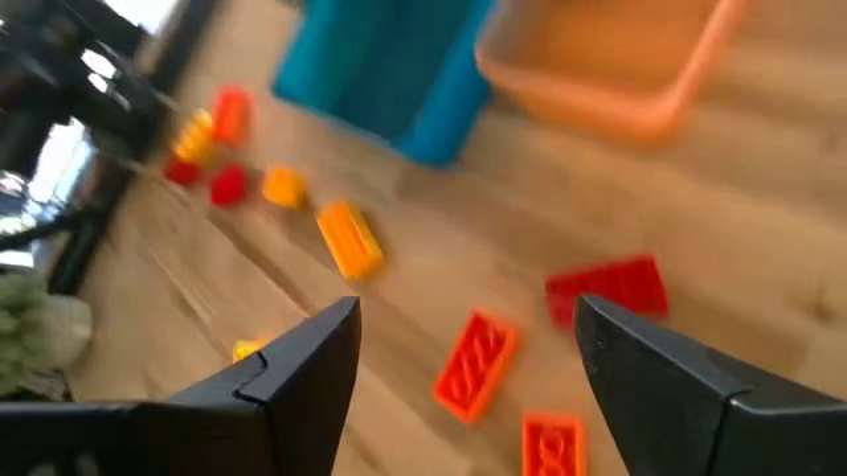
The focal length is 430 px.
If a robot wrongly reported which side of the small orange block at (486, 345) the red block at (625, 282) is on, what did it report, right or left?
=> left
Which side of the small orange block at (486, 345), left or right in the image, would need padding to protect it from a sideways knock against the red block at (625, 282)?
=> right
